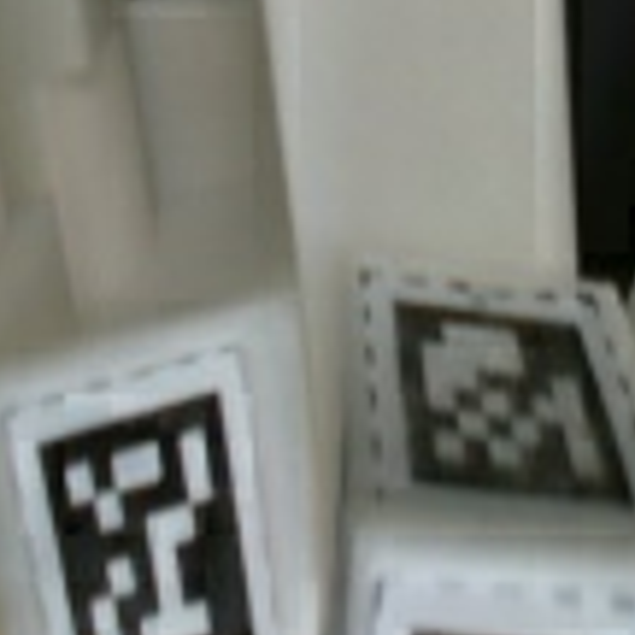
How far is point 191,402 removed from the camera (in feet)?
0.36

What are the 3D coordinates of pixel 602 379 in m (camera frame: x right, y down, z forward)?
(0.029, 0.004, 0.092)

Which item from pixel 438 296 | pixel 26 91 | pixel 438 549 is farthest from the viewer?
pixel 26 91

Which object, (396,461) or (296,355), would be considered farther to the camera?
(296,355)

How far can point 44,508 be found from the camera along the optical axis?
0.11 m

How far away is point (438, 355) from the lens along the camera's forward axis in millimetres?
92

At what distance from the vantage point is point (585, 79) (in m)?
0.20

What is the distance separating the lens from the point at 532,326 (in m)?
0.10

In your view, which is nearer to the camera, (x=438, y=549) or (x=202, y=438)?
(x=438, y=549)

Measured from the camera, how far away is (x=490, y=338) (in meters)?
0.10

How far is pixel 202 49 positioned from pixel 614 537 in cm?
13.1

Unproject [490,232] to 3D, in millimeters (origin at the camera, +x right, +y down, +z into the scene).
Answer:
(19, -5, 101)

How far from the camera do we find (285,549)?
11.5cm

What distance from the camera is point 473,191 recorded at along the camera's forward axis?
100 millimetres

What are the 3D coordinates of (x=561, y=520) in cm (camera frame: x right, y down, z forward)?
(2.0, 1.0, 7.7)

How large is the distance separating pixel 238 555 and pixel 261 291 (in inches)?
0.77

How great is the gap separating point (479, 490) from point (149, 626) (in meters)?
0.05

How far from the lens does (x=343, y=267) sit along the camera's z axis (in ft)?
0.34

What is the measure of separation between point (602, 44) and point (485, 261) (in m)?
0.10

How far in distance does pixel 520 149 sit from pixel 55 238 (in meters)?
0.07

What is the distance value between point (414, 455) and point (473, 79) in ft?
0.09

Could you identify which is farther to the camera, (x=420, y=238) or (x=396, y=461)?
(x=420, y=238)

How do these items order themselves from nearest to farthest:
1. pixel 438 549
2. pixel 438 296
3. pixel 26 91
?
pixel 438 549 → pixel 438 296 → pixel 26 91
